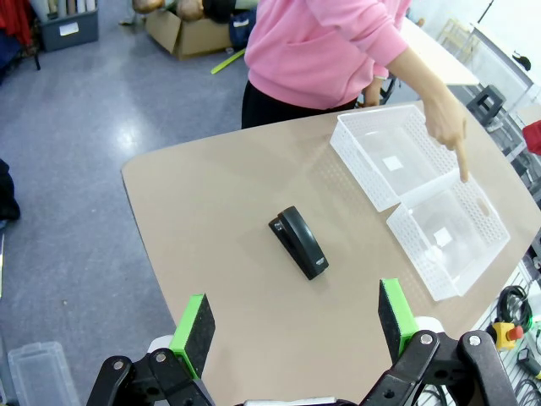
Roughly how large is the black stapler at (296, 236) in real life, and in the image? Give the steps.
Actual size ≈ 11.2 cm
Edge pixels: (279, 213), (321, 271)
Size in the image = √((321 - 279)² + (271 - 213)²) = 72 px
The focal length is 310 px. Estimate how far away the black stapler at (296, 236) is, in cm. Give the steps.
Depth = focal length × actual size / size in the image = 310 × 11.2 / 72 = 48.2 cm
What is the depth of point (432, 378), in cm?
8.1
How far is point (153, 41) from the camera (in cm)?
217.3
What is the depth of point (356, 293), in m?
0.50
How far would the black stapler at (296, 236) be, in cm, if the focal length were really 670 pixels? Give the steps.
Depth = focal length × actual size / size in the image = 670 × 11.2 / 72 = 104.2 cm
